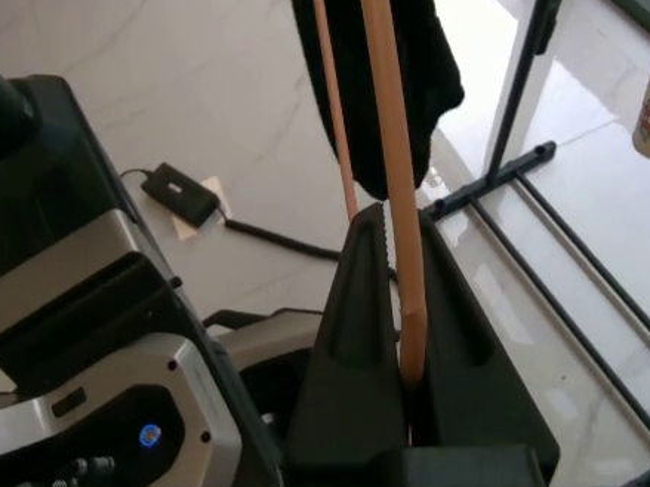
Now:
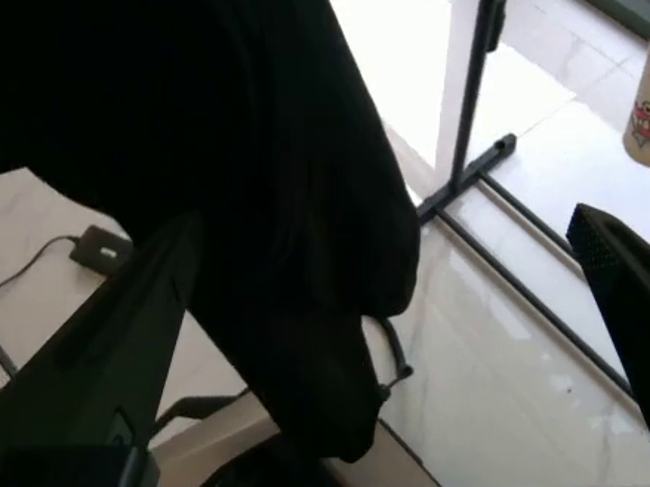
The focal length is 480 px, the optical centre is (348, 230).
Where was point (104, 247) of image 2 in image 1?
[171, 183]
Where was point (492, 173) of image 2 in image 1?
[528, 175]
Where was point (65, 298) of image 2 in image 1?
hidden
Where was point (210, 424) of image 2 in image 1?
[241, 334]
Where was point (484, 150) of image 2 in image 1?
[524, 153]
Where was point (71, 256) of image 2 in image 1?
[143, 187]
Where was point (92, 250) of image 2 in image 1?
[161, 184]
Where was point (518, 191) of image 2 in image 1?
[550, 195]
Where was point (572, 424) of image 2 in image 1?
[561, 408]
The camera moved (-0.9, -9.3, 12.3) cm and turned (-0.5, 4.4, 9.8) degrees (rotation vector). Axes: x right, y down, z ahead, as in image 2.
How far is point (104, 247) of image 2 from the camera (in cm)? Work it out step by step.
In image 1: (171, 183)
Lens distortion: small
Corrected for the turn = (171, 183) rotated by (0.5, -4.4, -9.8) degrees = (122, 212)
Parallax in y = 212 - 247 = -35 px
Pixels from centre = 212 - 230 = -18 px
Depth = (focal length * move down - pixels from centre * move ahead) / parallax = (480 * (-9.3) - (-18) * 12.3) / (-35) = (-4464 - (-221.4)) / (-35) = -4242.6 / (-35) = 121.2 cm
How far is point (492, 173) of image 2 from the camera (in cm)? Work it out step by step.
In image 1: (528, 175)
Lens distortion: small
Corrected for the turn = (528, 175) rotated by (0.5, -4.4, -9.8) degrees = (475, 146)
Parallax in y = 146 - 173 = -27 px
Pixels from centre = 146 - 230 = -84 px
Depth = (focal length * move down - pixels from centre * move ahead) / parallax = (480 * (-9.3) - (-84) * 12.3) / (-27) = (-4464 - (-1033.2)) / (-27) = -3430.8 / (-27) = 127.1 cm
